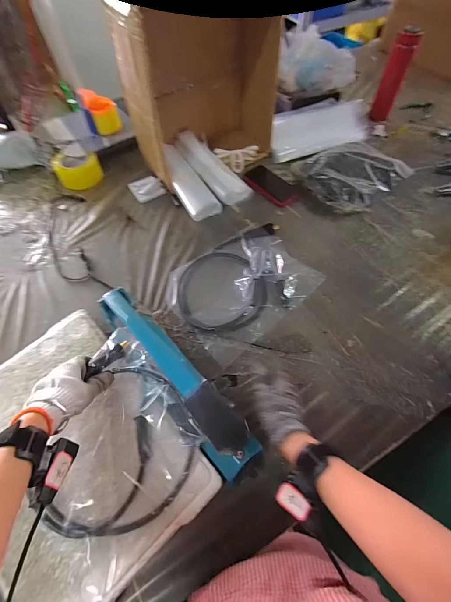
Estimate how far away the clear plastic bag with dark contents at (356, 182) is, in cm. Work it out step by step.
Endpoints: (297, 172), (414, 172)
True size ≈ 32.2 cm
Apparent size = 414 − 297 = 117 px
Focal length ≈ 300 px
Distance = focal length × true size / apparent size = 300 × 32.2 / 117 = 82.6 cm
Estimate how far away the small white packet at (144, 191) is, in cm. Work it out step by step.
Endpoints: (133, 195), (161, 183)
True size ≈ 8.8 cm
Apparent size = √((161 − 133)² + (195 − 183)²) = 30 px
Distance = focal length × true size / apparent size = 300 × 8.8 / 30 = 88.0 cm
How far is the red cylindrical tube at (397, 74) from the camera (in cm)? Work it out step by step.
Endpoints: (413, 27), (372, 122)
True size ≈ 33.1 cm
Apparent size = √((413 − 372)² + (122 − 27)²) = 103 px
Distance = focal length × true size / apparent size = 300 × 33.1 / 103 = 96.4 cm
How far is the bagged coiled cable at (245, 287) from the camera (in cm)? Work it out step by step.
Endpoints: (186, 325), (281, 240)
True size ≈ 28.7 cm
Apparent size = √((281 − 186)² + (325 − 240)²) = 127 px
Distance = focal length × true size / apparent size = 300 × 28.7 / 127 = 67.8 cm
